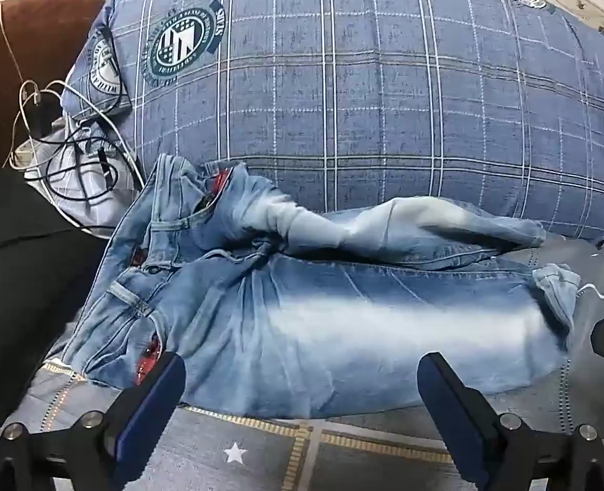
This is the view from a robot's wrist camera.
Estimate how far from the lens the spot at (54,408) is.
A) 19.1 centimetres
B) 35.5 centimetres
A
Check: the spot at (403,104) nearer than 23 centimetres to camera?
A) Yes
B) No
B
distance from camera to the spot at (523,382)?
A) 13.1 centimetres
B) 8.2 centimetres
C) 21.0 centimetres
C
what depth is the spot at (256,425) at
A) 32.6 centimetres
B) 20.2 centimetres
B
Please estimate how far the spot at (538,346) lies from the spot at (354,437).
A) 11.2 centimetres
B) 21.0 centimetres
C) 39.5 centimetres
B
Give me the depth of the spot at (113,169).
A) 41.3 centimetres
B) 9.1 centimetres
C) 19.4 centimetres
A
